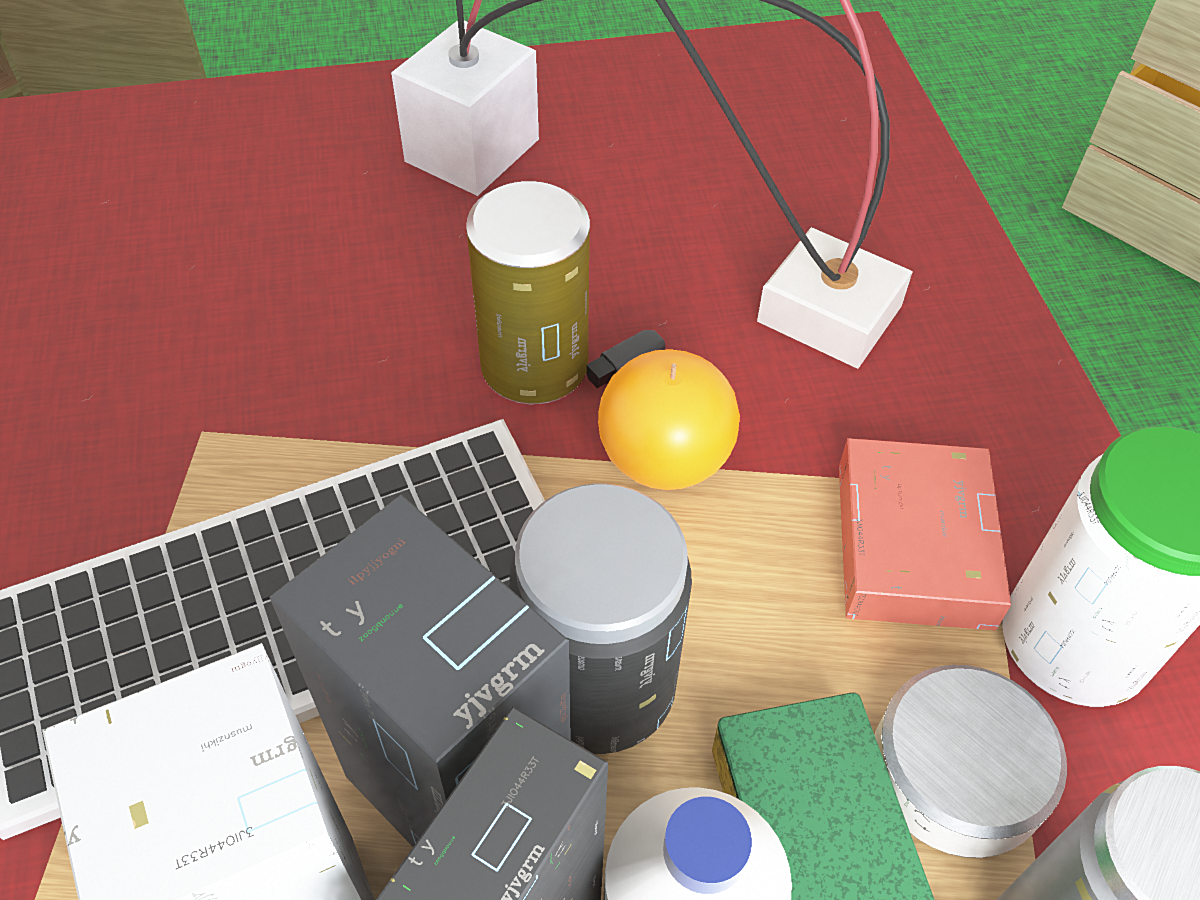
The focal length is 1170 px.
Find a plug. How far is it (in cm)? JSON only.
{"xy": [622, 355], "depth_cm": 71.0}
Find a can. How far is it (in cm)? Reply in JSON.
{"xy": [971, 760], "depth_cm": 53.9}
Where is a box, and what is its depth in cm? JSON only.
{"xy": [417, 660], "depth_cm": 41.0}
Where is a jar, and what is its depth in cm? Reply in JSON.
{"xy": [609, 605], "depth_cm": 47.9}
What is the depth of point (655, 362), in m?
0.63
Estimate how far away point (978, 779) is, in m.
0.53
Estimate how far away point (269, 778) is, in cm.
36.3
